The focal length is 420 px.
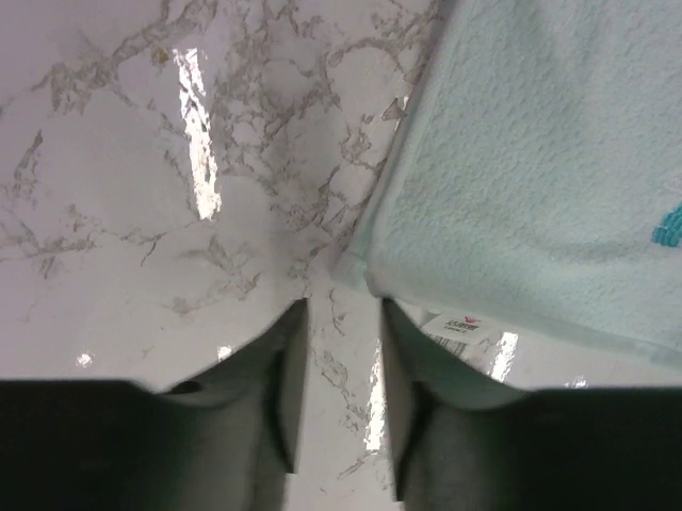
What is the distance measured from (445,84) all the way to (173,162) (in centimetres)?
9.4

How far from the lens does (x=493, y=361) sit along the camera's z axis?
0.657 feet

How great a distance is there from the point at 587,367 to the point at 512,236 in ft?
0.315

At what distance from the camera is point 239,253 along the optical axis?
15.7 cm

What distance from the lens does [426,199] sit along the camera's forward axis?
0.511ft

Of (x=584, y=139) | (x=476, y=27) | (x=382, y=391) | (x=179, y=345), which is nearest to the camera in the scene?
(x=476, y=27)

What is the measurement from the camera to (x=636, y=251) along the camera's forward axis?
17.9cm

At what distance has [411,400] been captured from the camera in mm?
69

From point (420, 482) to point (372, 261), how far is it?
10.5 cm

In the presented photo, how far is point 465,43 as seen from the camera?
0.132 metres

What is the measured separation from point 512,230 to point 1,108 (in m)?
0.179

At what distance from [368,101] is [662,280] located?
0.159 metres

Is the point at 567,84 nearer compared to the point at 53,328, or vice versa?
the point at 567,84

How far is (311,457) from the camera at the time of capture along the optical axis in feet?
0.713

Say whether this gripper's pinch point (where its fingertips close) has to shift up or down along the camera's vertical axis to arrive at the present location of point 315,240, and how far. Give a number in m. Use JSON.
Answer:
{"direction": "up", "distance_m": 0.025}

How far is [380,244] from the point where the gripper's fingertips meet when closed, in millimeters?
31

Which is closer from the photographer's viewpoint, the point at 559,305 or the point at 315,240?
the point at 315,240

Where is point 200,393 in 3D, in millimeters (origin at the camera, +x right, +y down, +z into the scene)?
(-24, 23, 69)

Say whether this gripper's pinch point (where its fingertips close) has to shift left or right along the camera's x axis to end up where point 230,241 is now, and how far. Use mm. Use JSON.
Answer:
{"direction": "left", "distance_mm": 41}

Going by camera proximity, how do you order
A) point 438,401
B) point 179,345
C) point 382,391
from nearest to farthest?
point 438,401
point 179,345
point 382,391

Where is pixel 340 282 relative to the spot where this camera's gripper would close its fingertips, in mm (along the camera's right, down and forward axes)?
(-1, -8, 19)

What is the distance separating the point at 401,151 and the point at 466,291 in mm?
69

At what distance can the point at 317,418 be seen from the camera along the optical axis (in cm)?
20.4

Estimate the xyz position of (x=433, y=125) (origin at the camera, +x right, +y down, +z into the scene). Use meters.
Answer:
(0.030, -0.045, 0.143)

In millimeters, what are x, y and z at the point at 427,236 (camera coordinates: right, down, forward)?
(32, -8, 163)

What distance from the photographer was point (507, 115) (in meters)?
0.145
